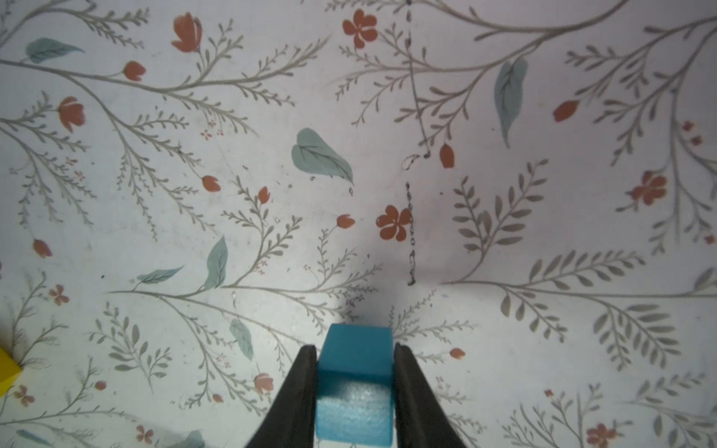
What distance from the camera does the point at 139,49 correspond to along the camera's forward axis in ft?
0.392

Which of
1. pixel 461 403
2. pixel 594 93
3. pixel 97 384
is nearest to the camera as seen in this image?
pixel 594 93

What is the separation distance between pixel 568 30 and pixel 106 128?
0.216 metres

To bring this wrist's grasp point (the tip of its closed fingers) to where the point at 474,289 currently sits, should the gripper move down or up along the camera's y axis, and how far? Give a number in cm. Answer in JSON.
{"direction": "up", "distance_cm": 1.8}

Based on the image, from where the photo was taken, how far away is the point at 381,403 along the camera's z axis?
8.8 cm

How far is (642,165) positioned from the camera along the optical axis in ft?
0.345

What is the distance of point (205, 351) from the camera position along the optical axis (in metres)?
0.140

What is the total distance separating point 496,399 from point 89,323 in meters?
0.228

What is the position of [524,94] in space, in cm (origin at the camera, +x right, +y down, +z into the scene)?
(7.1, -4.9, 10.6)

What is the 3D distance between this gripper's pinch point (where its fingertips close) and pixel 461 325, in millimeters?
60

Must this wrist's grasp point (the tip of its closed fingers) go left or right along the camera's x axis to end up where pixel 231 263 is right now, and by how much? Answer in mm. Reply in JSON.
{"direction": "left", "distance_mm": 64}

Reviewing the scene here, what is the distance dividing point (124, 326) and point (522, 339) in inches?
8.44

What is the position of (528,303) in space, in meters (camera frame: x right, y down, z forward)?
(0.081, 0.038, 0.118)

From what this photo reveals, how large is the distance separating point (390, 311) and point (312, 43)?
0.123 m

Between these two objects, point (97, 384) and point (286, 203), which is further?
point (97, 384)

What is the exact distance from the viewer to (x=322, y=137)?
4.60 inches

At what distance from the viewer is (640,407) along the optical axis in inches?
4.71

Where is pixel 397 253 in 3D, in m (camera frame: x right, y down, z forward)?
(0.020, 0.016, 0.121)

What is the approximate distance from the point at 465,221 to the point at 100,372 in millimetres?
223

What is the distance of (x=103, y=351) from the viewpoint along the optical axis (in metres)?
0.147

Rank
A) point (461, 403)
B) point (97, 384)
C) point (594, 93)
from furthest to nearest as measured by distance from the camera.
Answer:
point (97, 384) > point (461, 403) > point (594, 93)

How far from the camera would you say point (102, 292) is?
0.141 metres

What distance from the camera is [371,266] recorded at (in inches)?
4.85

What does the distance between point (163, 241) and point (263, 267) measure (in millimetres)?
56

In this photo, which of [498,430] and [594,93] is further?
[498,430]

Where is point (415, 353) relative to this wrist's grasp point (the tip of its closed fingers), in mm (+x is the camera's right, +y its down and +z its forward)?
(31, 14, 33)
